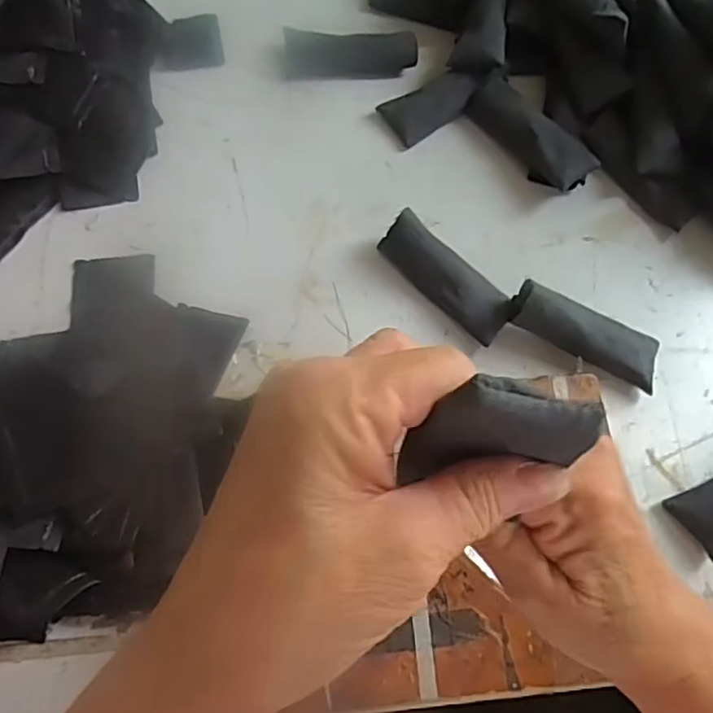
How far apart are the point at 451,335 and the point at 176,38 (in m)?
0.344

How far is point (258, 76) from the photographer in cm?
50.5

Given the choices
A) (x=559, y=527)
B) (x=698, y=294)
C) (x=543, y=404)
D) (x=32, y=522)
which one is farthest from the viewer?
(x=698, y=294)

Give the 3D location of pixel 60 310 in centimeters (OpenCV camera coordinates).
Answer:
(-20.3, -3.2, 42.1)

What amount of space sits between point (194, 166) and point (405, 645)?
364 mm

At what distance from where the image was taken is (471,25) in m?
0.487

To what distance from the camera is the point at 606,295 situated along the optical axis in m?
0.442

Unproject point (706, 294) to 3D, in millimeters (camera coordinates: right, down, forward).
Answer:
(254, -45, 446)

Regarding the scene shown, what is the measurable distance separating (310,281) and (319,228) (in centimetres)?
4.6

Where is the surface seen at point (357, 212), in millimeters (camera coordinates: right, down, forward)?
(1, -109, 461)

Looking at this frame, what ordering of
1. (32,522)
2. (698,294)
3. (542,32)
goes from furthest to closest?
(542,32) > (698,294) > (32,522)

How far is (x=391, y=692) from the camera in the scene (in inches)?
13.02

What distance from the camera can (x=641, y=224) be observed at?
18.27 inches

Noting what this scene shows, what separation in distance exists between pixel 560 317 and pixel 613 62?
220 millimetres

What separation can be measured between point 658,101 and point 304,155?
267 mm

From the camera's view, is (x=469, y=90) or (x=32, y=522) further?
(x=469, y=90)

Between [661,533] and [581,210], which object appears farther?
[581,210]

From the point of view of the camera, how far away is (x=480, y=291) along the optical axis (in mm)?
425

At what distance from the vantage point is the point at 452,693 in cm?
33.2

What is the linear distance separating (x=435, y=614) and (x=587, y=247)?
11.12 inches

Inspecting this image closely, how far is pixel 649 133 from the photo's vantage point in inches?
18.08

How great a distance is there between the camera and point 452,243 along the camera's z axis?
452 millimetres

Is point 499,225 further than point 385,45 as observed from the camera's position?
No
